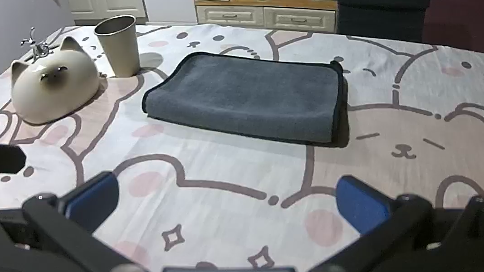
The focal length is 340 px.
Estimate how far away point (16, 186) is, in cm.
42.6
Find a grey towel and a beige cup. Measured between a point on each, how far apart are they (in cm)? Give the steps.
Grey towel: at (282, 101), depth ~ 50.5 cm
Beige cup: at (123, 64), depth ~ 62.0 cm
Difference in the image plane ~ 28.9 cm
Depth difference = 62.0 - 50.5 = 11.5 cm
Straight-line distance = sqrt(difference in the image plane**2 + depth difference**2) = sqrt(28.9**2 + 11.5**2) = 31.1 cm
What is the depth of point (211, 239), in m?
0.35
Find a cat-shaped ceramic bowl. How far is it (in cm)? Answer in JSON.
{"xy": [52, 87], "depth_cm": 52.3}
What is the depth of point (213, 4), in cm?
233.0
